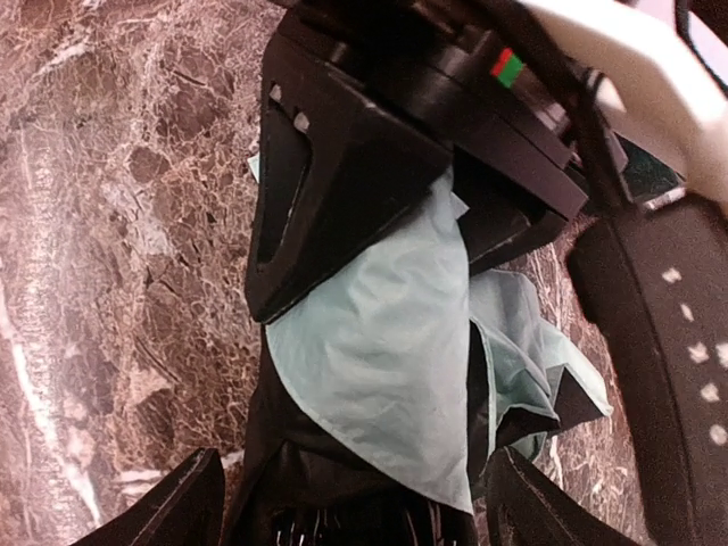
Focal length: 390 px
For this image, determine the depth of the surface at (223, 231). Use meters.

0.146 metres

For this image, determine the depth of the surface at (383, 357). Use meters.

0.083 metres

For this image, determine the depth of the surface at (250, 352). Use meters.

0.139 metres

